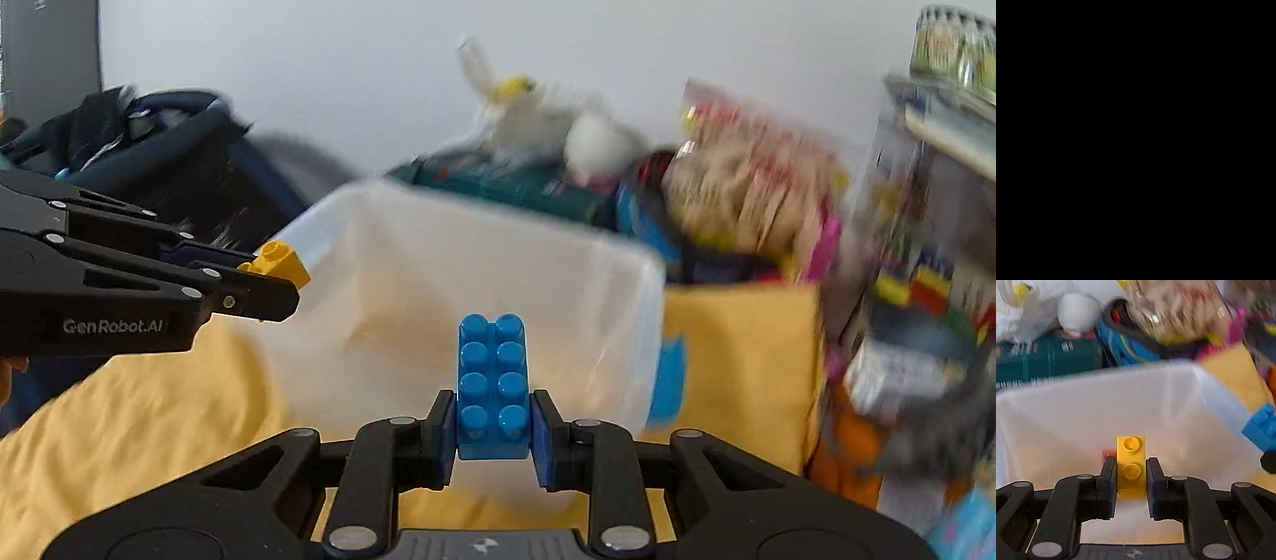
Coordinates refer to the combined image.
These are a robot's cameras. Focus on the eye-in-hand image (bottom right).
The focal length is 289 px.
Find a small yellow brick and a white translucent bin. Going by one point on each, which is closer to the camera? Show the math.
Small yellow brick: pixel (1131, 467), depth ~ 13.5 cm
White translucent bin: pixel (1101, 395), depth ~ 34.2 cm
Depths: 13.5 < 34.2
Answer: small yellow brick
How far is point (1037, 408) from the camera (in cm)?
31.7
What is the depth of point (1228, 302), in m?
0.69
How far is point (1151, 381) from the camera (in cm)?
36.0
